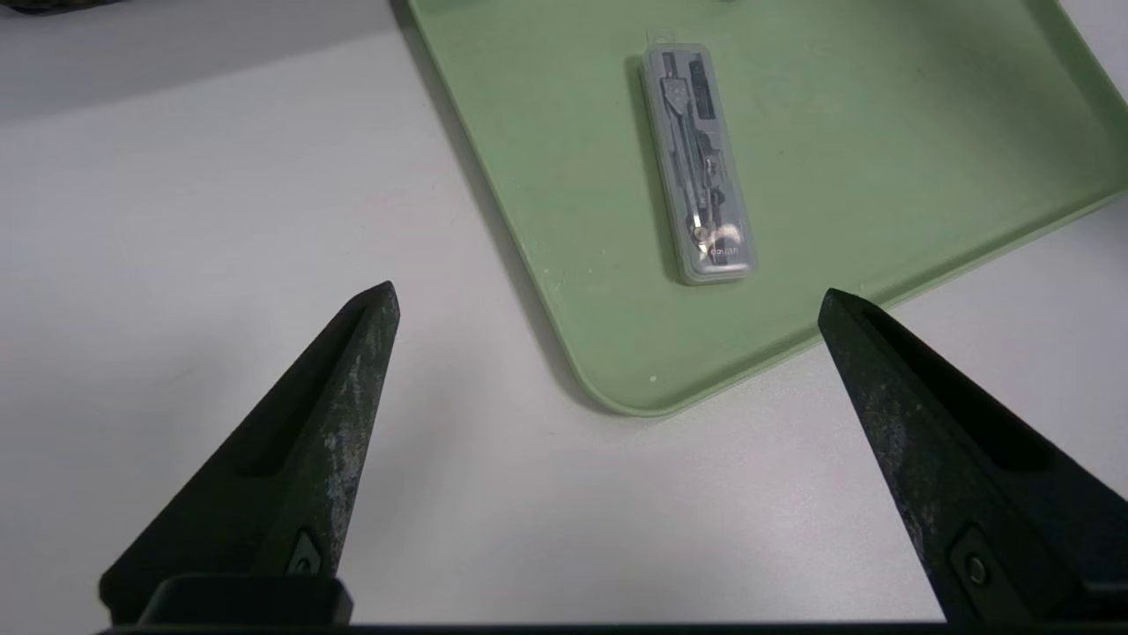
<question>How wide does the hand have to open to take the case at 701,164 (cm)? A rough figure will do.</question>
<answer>4 cm.</answer>
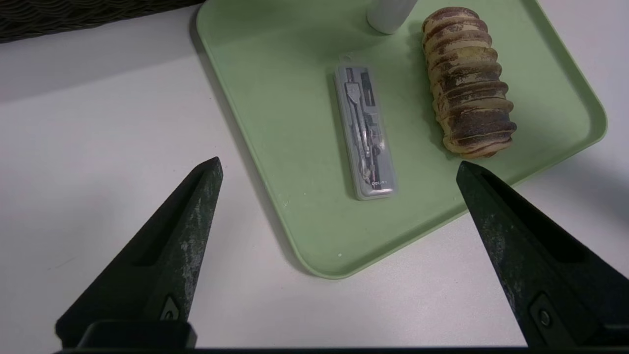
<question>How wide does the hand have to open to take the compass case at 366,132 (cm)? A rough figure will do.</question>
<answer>3 cm.</answer>
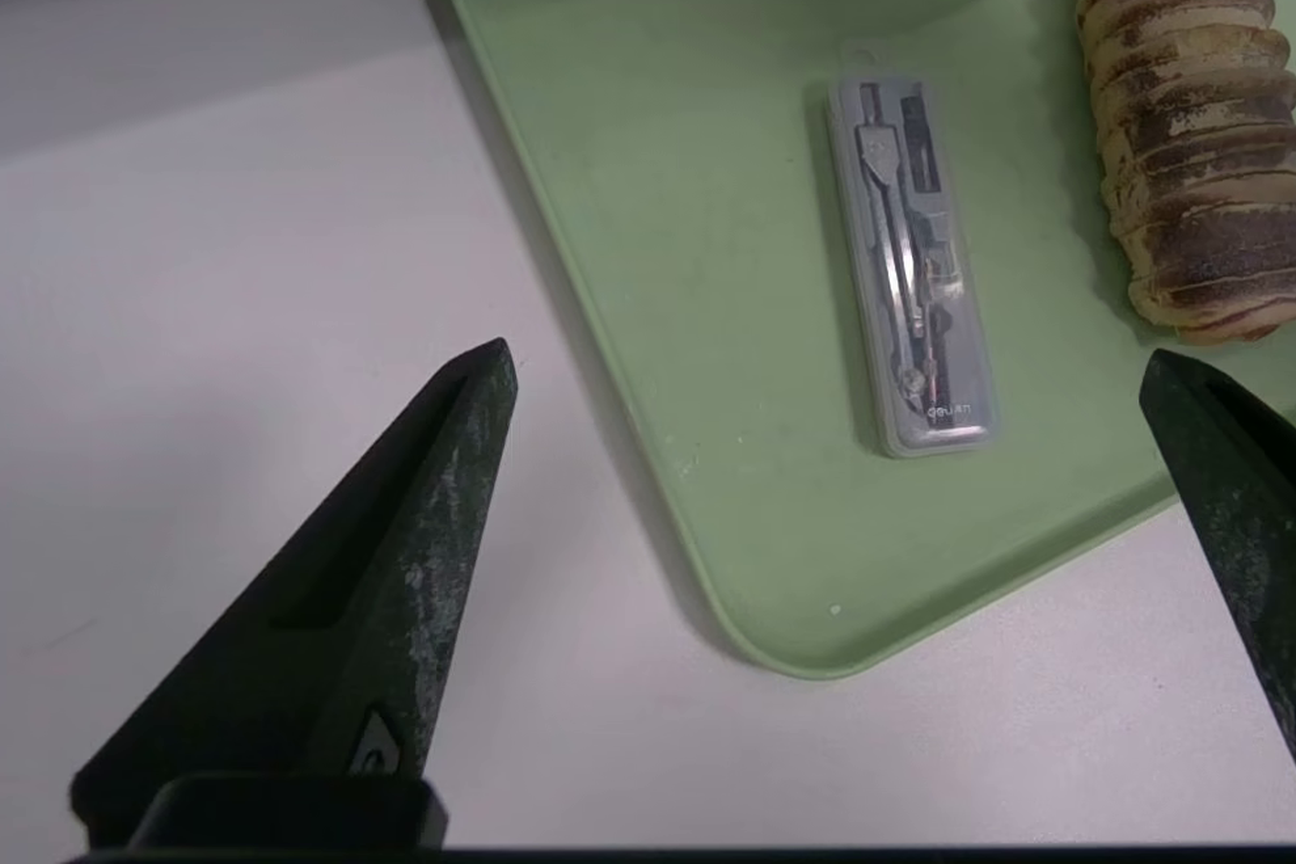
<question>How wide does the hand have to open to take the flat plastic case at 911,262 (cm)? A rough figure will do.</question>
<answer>3 cm.</answer>
